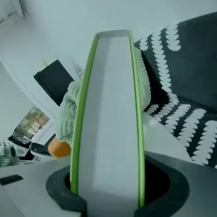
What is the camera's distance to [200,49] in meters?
0.17

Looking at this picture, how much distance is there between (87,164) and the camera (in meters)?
0.07

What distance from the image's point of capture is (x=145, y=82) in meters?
0.33

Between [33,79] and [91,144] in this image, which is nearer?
[91,144]

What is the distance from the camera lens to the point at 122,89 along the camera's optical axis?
0.308ft

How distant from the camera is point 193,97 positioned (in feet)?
0.87

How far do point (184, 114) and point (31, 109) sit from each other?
2.75 meters

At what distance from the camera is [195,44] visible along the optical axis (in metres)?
0.18

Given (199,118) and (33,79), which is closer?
(199,118)

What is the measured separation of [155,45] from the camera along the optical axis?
11.56 inches

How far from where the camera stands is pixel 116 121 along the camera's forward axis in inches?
3.32

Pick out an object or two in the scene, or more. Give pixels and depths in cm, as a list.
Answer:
- book (108, 124): 8.4 cm

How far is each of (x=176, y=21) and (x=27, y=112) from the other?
2.87 metres

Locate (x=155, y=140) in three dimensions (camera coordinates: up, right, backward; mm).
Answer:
(-102, 146, -275)

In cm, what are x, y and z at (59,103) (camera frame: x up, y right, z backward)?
(6.4, -67.1, -125.3)

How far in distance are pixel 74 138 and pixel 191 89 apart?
14.48 inches

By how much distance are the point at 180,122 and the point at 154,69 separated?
227mm

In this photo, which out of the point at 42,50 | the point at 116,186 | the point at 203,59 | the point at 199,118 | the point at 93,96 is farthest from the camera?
the point at 42,50
